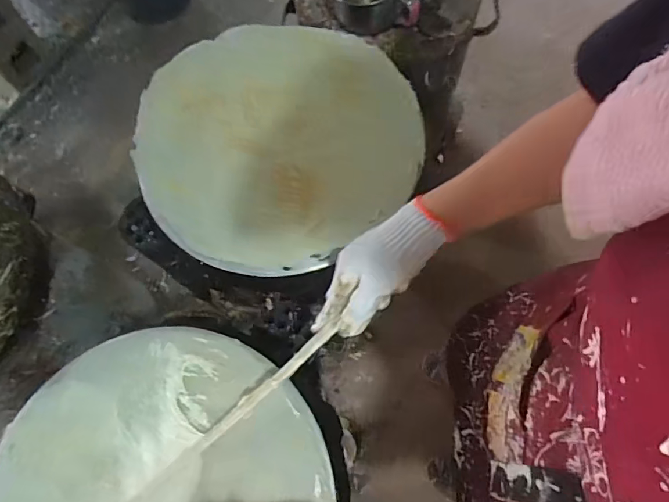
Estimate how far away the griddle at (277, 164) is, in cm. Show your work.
Endpoints: (130, 152), (425, 152)
Actual span ≈ 41.5 cm
Span in pixels = 425 − 130 = 295 px
Focal length ≈ 460 px
Depth = focal length × actual span / span in pixels = 460 × 41.5 / 295 = 64.7 cm
